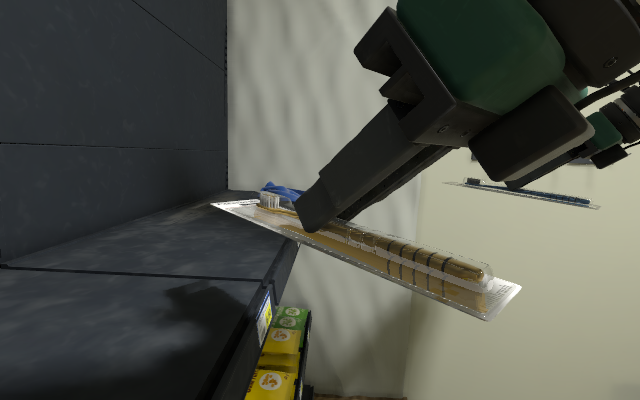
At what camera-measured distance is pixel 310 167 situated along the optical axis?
4.312ft

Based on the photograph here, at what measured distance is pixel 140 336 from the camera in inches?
10.59

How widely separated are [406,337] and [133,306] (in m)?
1.321

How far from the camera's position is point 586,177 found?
50.79 inches

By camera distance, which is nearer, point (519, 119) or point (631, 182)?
point (519, 119)

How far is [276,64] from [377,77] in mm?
408

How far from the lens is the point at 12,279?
0.373 metres

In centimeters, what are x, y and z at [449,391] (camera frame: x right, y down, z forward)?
(59.7, 88.2, 145.0)

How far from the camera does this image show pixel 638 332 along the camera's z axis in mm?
1374

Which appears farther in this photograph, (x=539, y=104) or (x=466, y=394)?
(x=466, y=394)

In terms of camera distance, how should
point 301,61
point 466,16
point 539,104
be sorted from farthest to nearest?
point 301,61 > point 539,104 > point 466,16

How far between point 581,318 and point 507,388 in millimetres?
451

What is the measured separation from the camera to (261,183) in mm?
1336

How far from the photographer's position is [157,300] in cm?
33.4

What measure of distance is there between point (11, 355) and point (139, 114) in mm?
579

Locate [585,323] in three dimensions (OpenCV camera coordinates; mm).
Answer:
(1162, 541, 1378)

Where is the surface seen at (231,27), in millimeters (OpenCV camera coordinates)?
(-350, -683, 1246)

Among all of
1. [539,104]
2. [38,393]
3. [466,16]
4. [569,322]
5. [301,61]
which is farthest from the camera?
[569,322]

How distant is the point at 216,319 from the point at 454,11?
30.1 cm

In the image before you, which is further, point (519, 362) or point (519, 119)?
point (519, 362)

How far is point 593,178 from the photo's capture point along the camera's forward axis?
1.290 meters

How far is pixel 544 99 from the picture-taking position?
11.4cm

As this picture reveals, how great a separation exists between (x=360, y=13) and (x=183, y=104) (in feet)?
2.563
